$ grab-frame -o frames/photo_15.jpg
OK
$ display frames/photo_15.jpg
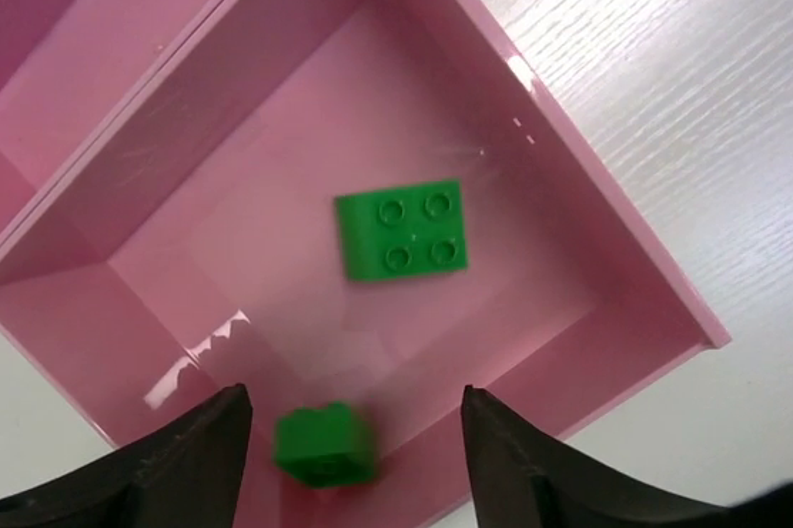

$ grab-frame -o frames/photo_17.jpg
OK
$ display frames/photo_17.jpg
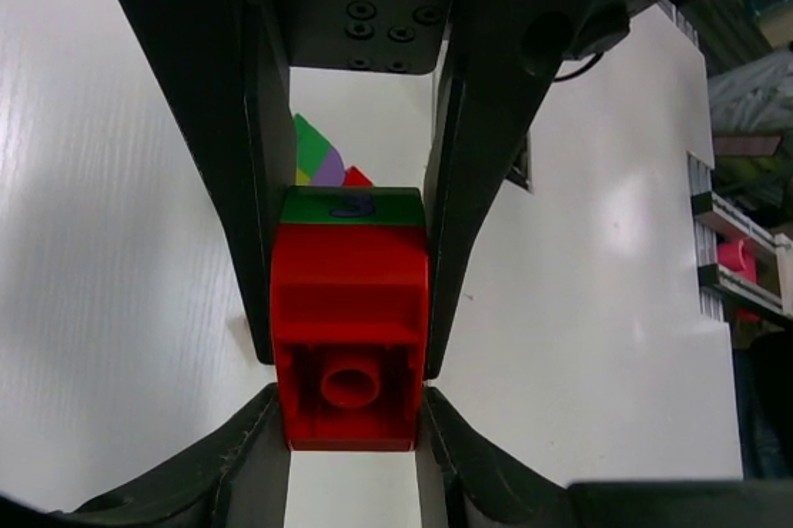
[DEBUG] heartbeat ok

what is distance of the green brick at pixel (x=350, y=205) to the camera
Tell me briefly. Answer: About 0.126 metres.
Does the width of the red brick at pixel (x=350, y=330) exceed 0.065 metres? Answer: no
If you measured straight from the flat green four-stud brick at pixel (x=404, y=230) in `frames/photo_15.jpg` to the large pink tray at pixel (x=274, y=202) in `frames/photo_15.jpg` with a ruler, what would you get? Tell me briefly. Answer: Approximately 0.056 metres.
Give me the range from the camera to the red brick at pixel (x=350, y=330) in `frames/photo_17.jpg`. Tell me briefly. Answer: Roughly 0.117 metres from the viewpoint.
